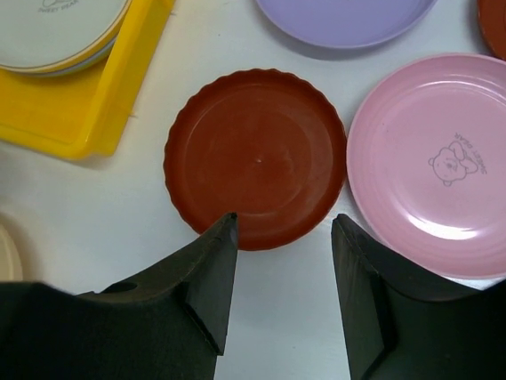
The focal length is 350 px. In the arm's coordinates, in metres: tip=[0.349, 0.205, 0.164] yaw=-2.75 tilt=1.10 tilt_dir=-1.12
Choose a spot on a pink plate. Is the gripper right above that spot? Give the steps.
Pink plate: at (459, 139)
Spot straight below the gripper: (309, 240)
Error right in the picture ≈ 0.141 m
Error up in the picture ≈ 0.091 m
Picture right, in the arm's axes = (cos(yaw), sin(yaw)) = (cos(-2.75), sin(-2.75)) = (-0.924, -0.382)
Picture up, in the arm's axes = (-sin(yaw), cos(yaw)) = (0.382, -0.924)
Move = error right × picture right + error up × picture up = 0.141 × (-0.924, -0.382) + 0.091 × (0.382, -0.924) = (-0.096, -0.138) m
Goal = tip + move = (0.349, 0.205) + (-0.096, -0.138) = (0.253, 0.067) m
Length of the move = √((-0.096)² + (-0.138)²) = 0.168 m
Lined up (within 0.02 m)? 0.168 ≥ 0.02, so no
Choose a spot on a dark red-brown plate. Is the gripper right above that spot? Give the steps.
Dark red-brown plate: at (255, 150)
Spot straight below the gripper: (309, 240)
Error right in the picture ≈ -0.050 m
Error up in the picture ≈ 0.086 m
Picture right, in the arm's axes = (cos(yaw), sin(yaw)) = (cos(-2.75), sin(-2.75)) = (-0.924, -0.382)
Picture up, in the arm's axes = (-sin(yaw), cos(yaw)) = (0.382, -0.924)
Move = error right × picture right + error up × picture up = -0.050 × (-0.924, -0.382) + 0.086 × (0.382, -0.924) = (0.079, -0.060) m
Goal = tip + move = (0.349, 0.205) + (0.079, -0.060) = (0.428, 0.145) m
Length of the move = √(0.079² + (-0.060)²) = 0.099 m
Lined up (within 0.02 m)? 0.099 ≥ 0.02, so no
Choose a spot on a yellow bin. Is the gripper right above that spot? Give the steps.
Yellow bin: at (72, 117)
Spot straight below the gripper: (309, 240)
Error right in the picture ≈ -0.247 m
Error up in the picture ≈ 0.129 m
Picture right, in the arm's axes = (cos(yaw), sin(yaw)) = (cos(-2.75), sin(-2.75)) = (-0.924, -0.382)
Picture up, in the arm's axes = (-sin(yaw), cos(yaw)) = (0.382, -0.924)
Move = error right × picture right + error up × picture up = -0.247 × (-0.924, -0.382) + 0.129 × (0.382, -0.924) = (0.278, -0.025) m
Goal = tip + move = (0.349, 0.205) + (0.278, -0.025) = (0.627, 0.180) m
Length of the move = √(0.278² + (-0.025)²) = 0.279 m
Lined up (within 0.02 m)? 0.279 ≥ 0.02, so no
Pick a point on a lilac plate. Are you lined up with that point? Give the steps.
Lilac plate: at (339, 1)
Spot straight below the gripper: (309, 240)
Error right in the picture ≈ 0.037 m
Error up in the picture ≈ 0.247 m
Picture right, in the arm's axes = (cos(yaw), sin(yaw)) = (cos(-2.75), sin(-2.75)) = (-0.924, -0.382)
Picture up, in the arm's axes = (-sin(yaw), cos(yaw)) = (0.382, -0.924)
Move = error right × picture right + error up × picture up = 0.037 × (-0.924, -0.382) + 0.247 × (0.382, -0.924) = (0.060, -0.242) m
Goal = tip + move = (0.349, 0.205) + (0.060, -0.242) = (0.409, -0.037) m
Length of the move = √(0.060² + (-0.242)²) = 0.249 m
Lined up (within 0.02 m)? 0.249 ≥ 0.02, so no
